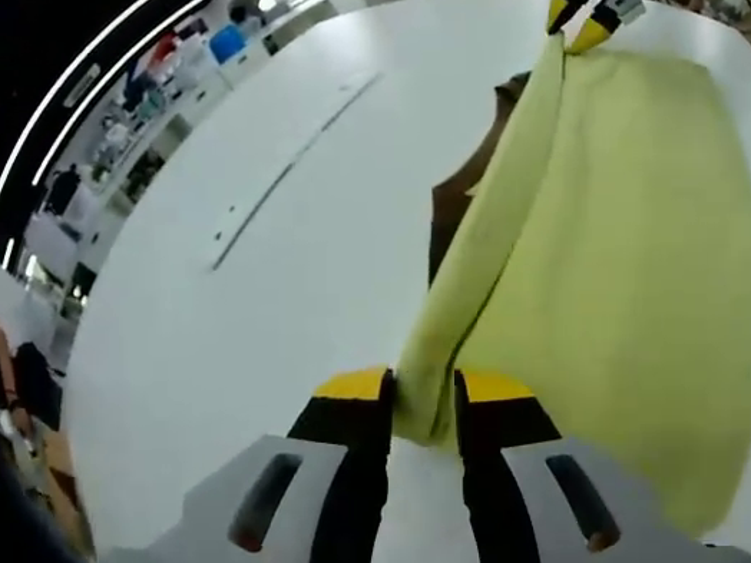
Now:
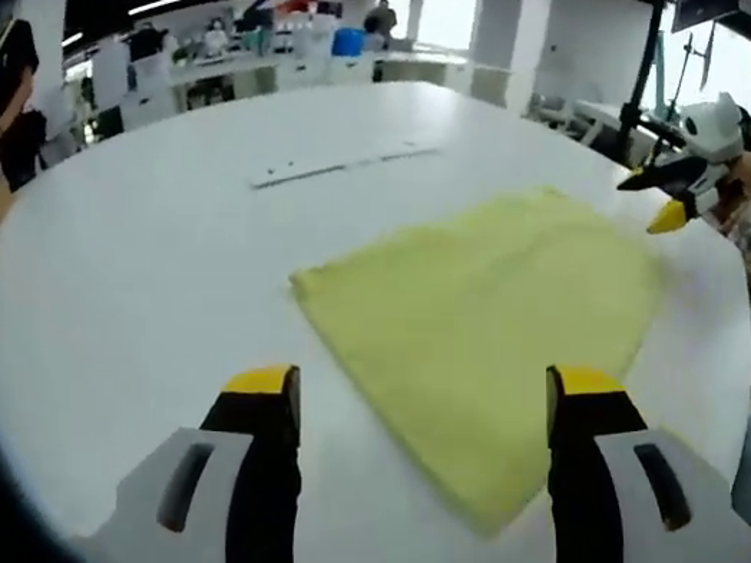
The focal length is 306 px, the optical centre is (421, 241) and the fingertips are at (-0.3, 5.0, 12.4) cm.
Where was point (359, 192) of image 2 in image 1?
[321, 180]
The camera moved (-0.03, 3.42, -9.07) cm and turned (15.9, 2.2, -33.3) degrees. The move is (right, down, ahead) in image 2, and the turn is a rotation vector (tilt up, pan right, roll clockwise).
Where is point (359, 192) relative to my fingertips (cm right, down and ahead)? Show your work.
Same point in image 1: (321, 180)
Lens distortion: too large to triangulate
Depth by eye: about 34.0 cm
Right of the camera: about -7.1 cm
Down from the camera: about -5.5 cm
From the fingertips = (right, down, depth) - fingertips = (-7.1, -5.5, 34.0) - (-0.3, 5.0, 12.4) = (-6.8, -10.5, 21.6) cm
Between the fingers? no
